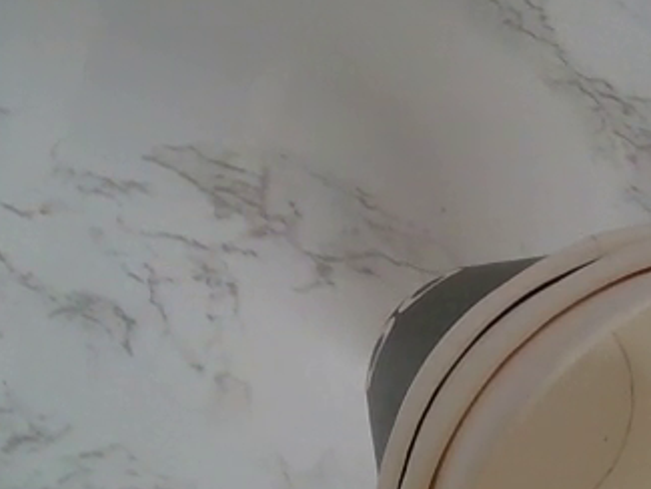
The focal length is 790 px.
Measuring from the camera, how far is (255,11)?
0.262m

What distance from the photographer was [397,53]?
0.268 m

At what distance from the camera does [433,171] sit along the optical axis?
0.266m

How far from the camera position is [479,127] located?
0.269 m

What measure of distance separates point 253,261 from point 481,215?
78 mm

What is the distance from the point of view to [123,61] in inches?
10.07

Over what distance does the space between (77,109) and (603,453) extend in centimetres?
18.3

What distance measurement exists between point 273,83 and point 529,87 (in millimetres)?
88

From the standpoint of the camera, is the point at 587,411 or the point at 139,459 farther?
the point at 139,459

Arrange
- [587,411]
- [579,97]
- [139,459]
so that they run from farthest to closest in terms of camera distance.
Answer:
[579,97]
[139,459]
[587,411]

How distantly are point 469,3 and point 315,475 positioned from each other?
168 millimetres

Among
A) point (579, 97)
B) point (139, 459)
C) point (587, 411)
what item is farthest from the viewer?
point (579, 97)

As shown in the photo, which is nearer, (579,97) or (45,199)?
(45,199)

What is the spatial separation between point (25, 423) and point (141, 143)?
9.1 cm

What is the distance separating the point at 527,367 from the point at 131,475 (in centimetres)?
19.4

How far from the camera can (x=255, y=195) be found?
25.8 centimetres

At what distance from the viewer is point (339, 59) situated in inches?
10.42

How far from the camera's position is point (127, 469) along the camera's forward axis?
24.6cm

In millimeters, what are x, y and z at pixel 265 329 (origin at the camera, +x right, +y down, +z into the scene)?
(-19, 27, 255)

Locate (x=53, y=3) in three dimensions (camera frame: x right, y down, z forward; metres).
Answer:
(-0.080, -0.072, 0.254)

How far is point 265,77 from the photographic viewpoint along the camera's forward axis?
0.857ft

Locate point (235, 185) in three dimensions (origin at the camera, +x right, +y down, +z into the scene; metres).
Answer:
(-0.028, -0.018, 0.257)

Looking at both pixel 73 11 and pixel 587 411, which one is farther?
pixel 73 11
